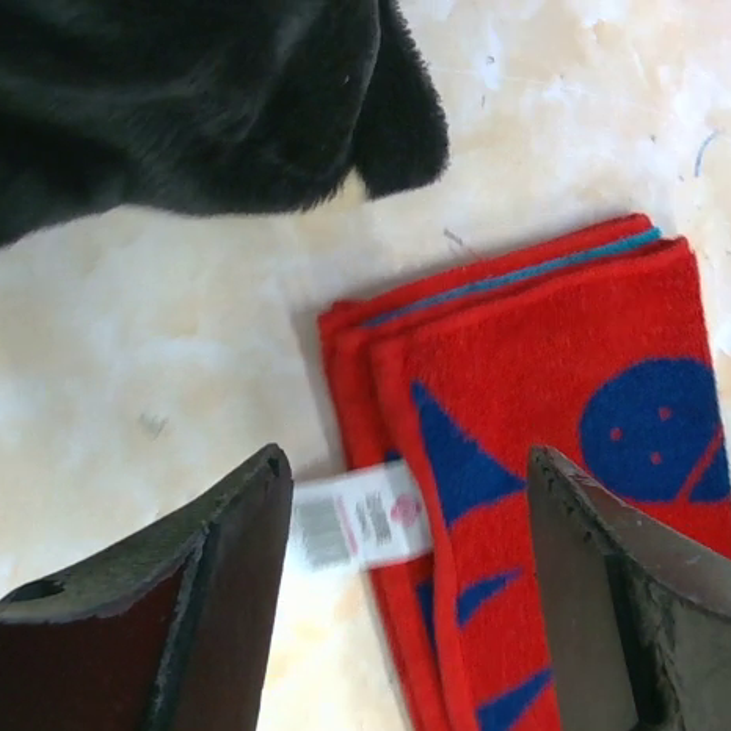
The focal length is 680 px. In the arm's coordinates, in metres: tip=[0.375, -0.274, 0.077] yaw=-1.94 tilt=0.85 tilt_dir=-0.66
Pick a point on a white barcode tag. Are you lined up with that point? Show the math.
White barcode tag: pixel (356, 516)
Where the gripper would land if lowered vertically: (347, 428)
Error right in the image ≈ 0.003 m
Error up in the image ≈ -0.028 m
Image right, in the arm's axes = (cos(yaw), sin(yaw)) = (cos(-1.94), sin(-1.94)) = (-0.361, -0.933)
Image up, in the arm's axes = (-sin(yaw), cos(yaw)) = (0.933, -0.361)
Move = error right × image right + error up × image up = 0.003 × (-0.361, -0.933) + (-0.028) × (0.933, -0.361) = (-0.027, 0.007) m
Goal = tip + move = (0.375, -0.274) + (-0.027, 0.007) = (0.348, -0.267) m
Distance to move = √((-0.027)² + 0.007²) = 0.028 m
Lined up (within 0.02 m)? 0.028 ≥ 0.02, so no
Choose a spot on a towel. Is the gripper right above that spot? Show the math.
Towel: pixel (537, 349)
Where the gripper would land if lowered vertically: (347, 428)
Error right in the image ≈ 0.058 m
Error up in the image ≈ 0.024 m
Image right, in the arm's axes = (cos(yaw), sin(yaw)) = (cos(-1.94), sin(-1.94)) = (-0.361, -0.933)
Image up, in the arm's axes = (-sin(yaw), cos(yaw)) = (0.933, -0.361)
Move = error right × image right + error up × image up = 0.058 × (-0.361, -0.933) + 0.024 × (0.933, -0.361) = (0.001, -0.063) m
Goal = tip + move = (0.375, -0.274) + (0.001, -0.063) = (0.376, -0.337) m
Distance to move = √(0.001² + (-0.063)²) = 0.063 m
Lined up (within 0.02 m)? 0.063 ≥ 0.02, so no
